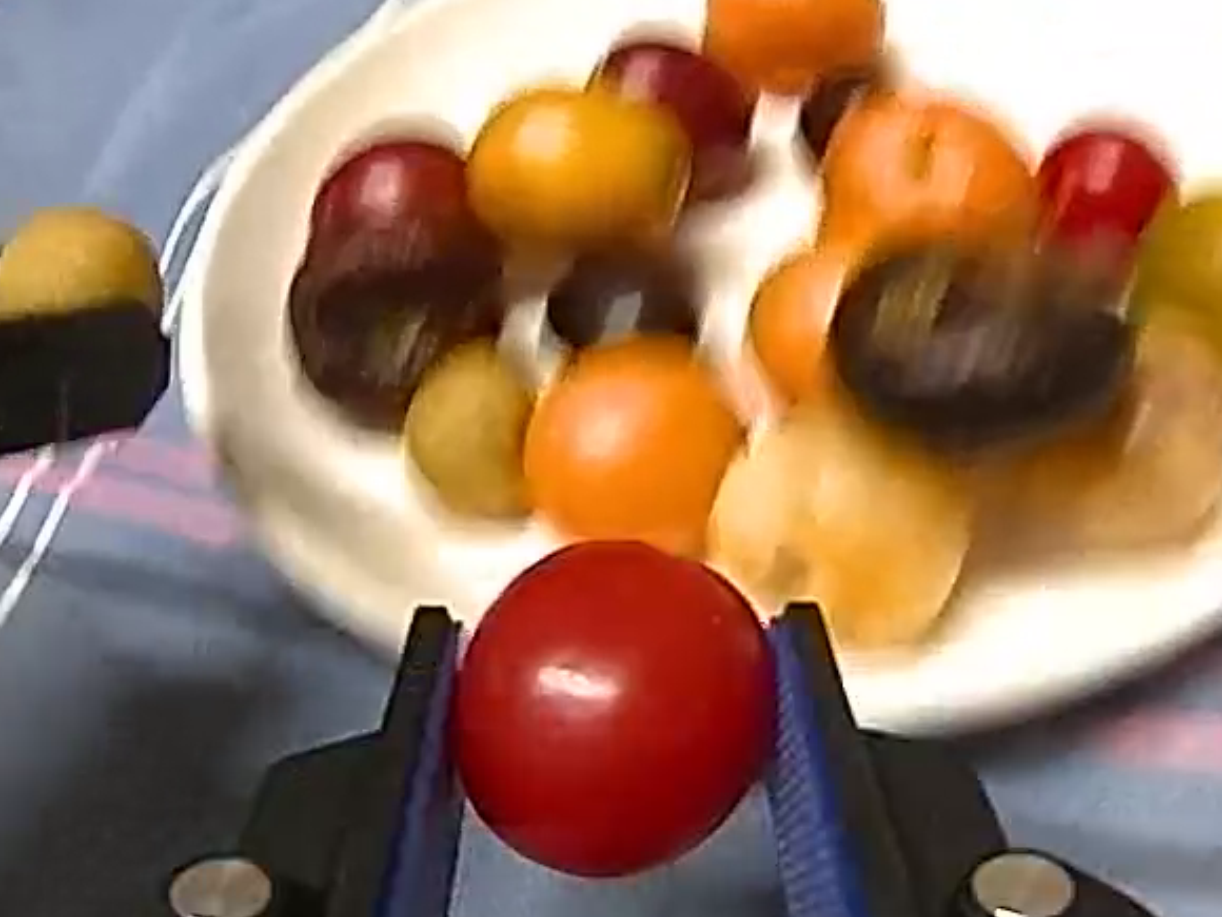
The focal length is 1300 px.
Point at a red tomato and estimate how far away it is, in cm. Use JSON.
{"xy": [612, 688], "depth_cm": 10.3}
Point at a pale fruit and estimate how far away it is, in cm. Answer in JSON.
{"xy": [833, 517], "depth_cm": 18.3}
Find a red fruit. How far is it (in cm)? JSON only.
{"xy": [658, 68], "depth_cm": 27.3}
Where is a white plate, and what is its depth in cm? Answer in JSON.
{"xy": [1056, 11], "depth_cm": 30.8}
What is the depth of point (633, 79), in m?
0.272
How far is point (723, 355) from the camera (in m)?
0.257
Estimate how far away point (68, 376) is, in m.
0.153
